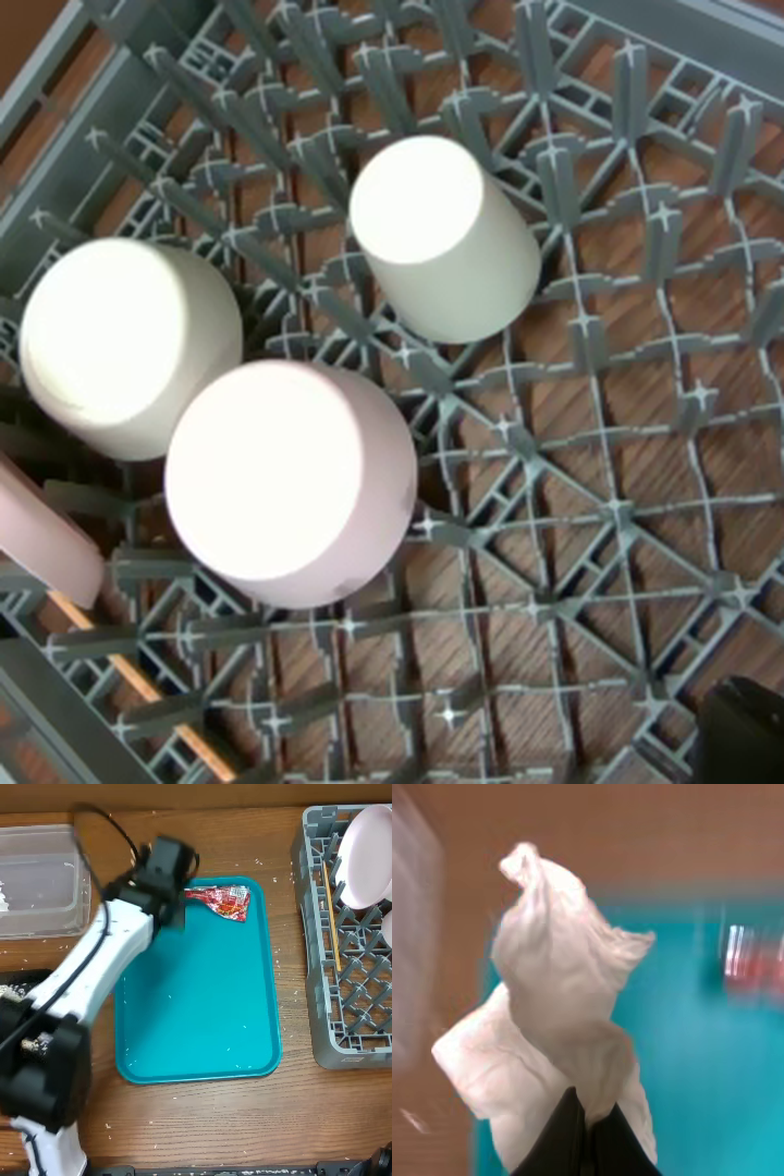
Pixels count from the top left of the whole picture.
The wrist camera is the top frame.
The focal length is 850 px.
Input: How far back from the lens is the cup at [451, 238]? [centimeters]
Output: 34.4 centimeters
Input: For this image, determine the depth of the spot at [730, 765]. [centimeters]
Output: 9.1 centimeters
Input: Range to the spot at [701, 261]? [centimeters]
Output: 41.9 centimeters
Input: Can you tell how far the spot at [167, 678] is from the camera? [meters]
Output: 0.443 meters
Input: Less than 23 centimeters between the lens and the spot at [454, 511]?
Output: No
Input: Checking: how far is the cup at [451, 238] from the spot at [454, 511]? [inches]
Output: 5.8 inches
